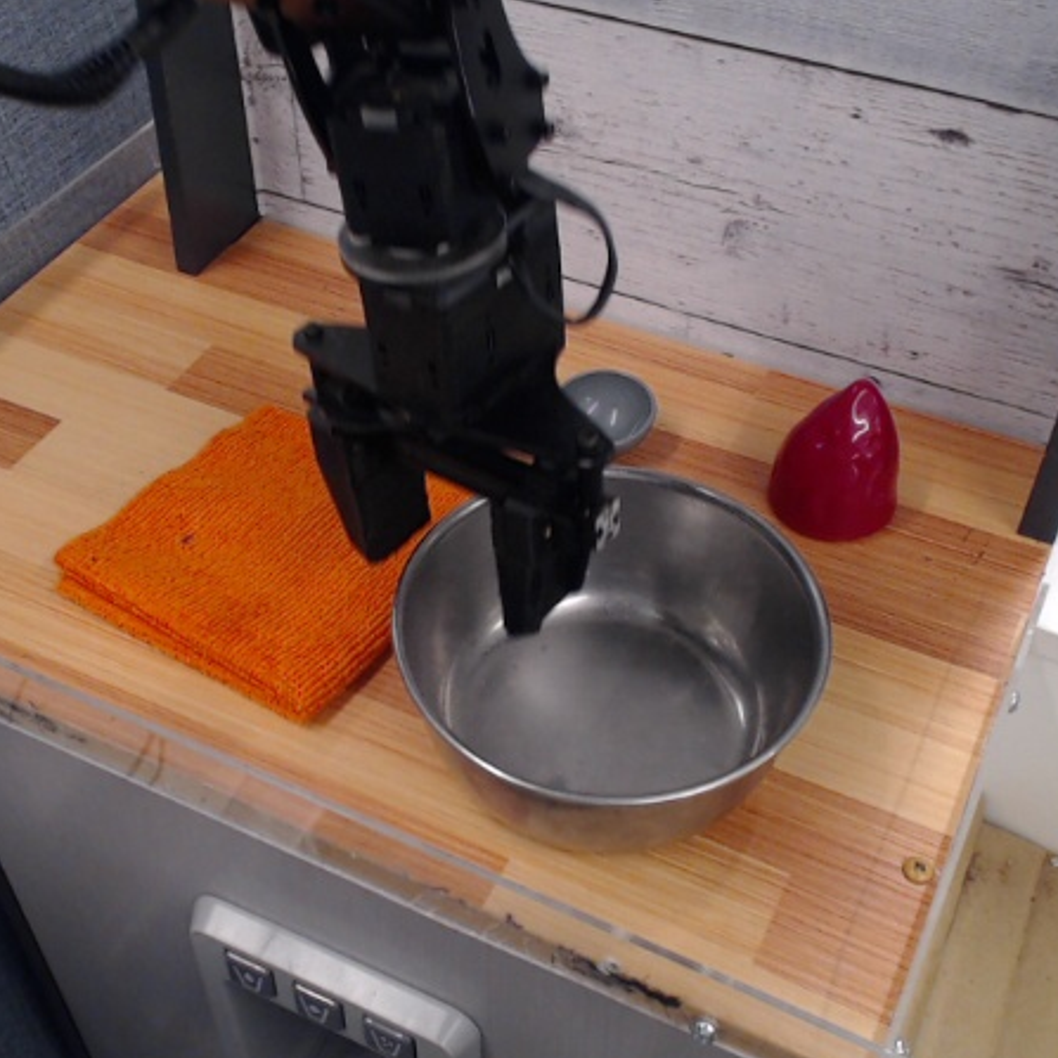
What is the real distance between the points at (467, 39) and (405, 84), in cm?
2.9
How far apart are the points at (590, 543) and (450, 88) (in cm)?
11.3
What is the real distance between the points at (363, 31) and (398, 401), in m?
0.100
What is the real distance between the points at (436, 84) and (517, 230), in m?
0.042
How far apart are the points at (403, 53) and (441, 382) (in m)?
0.076
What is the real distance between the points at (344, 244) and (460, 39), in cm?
6.3
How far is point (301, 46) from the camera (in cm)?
31.1
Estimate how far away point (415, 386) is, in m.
0.355
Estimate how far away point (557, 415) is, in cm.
35.2
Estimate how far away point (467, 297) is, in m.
0.338
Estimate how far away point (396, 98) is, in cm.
31.2
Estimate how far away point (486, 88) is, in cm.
30.5
